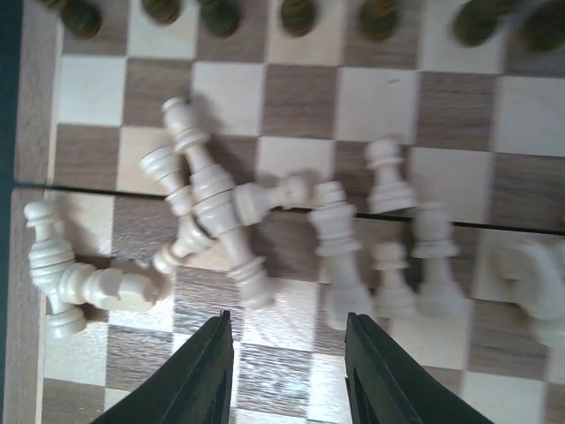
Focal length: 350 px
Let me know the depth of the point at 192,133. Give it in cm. around 13.3 cm
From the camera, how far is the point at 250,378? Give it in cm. around 14.8 cm
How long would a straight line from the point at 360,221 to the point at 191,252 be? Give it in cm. around 6.9 cm
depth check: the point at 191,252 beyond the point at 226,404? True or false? true
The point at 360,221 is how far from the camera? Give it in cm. around 13.9 cm
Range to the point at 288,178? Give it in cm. around 13.6 cm
